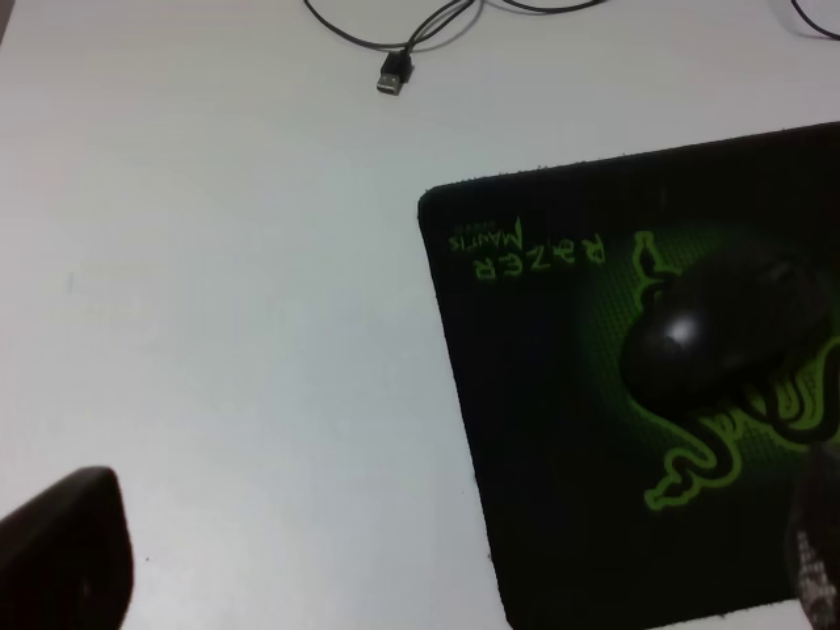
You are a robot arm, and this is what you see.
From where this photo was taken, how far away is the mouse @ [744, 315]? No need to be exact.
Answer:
Roughly 36 centimeters from the viewpoint.
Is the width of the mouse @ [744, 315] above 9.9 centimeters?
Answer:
No.
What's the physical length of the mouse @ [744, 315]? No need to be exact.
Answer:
Roughly 11 centimeters at its longest.
